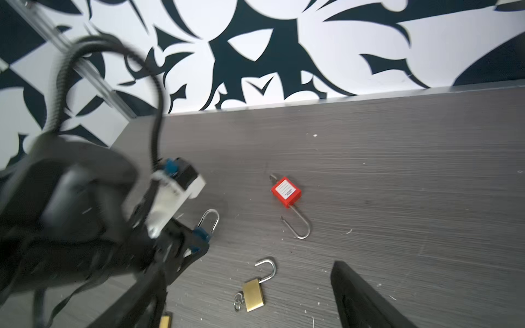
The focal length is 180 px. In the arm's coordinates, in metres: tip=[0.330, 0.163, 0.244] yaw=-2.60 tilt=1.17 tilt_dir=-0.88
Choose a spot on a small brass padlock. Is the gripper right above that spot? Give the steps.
Small brass padlock: at (252, 290)
Spot straight below the gripper: (301, 305)
Gap right in the picture ≈ -0.071 m
Gap up in the picture ≈ 0.019 m
Picture right, in the arm's axes = (cos(yaw), sin(yaw)) = (cos(-2.60), sin(-2.60)) = (-0.857, -0.516)
Picture up, in the arm's axes = (-sin(yaw), cos(yaw)) = (0.516, -0.857)
Move = gap right * picture right + gap up * picture up = -0.071 * (-0.857, -0.516) + 0.019 * (0.516, -0.857) = (0.071, 0.020) m
Target = tip + move = (0.330, 0.163) + (0.071, 0.020) = (0.401, 0.183) m
Length of the move = sqrt(0.071^2 + 0.020^2) = 0.074 m
Lined up (within 0.02 m)? 0.074 >= 0.02, so no
